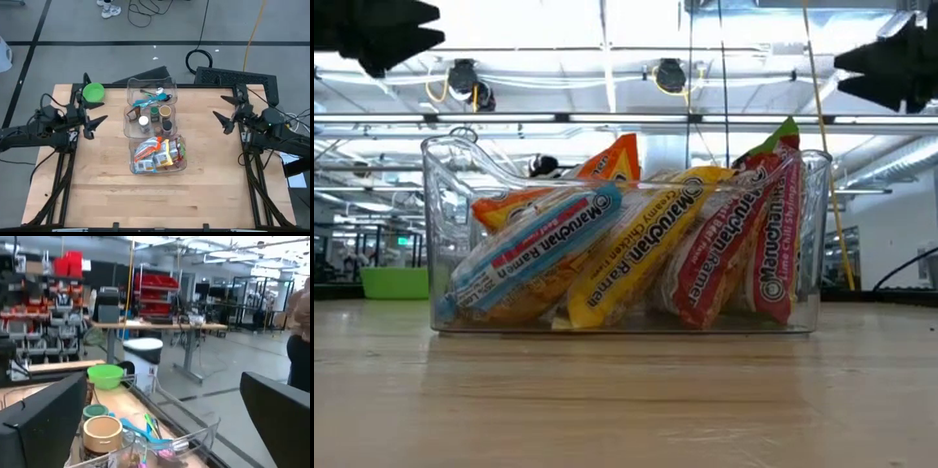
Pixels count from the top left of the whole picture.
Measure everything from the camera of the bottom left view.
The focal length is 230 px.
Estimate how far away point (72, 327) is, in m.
2.346
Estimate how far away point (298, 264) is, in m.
5.350
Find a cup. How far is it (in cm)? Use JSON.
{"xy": [101, 433], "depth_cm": 33.6}
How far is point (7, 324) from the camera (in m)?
2.080
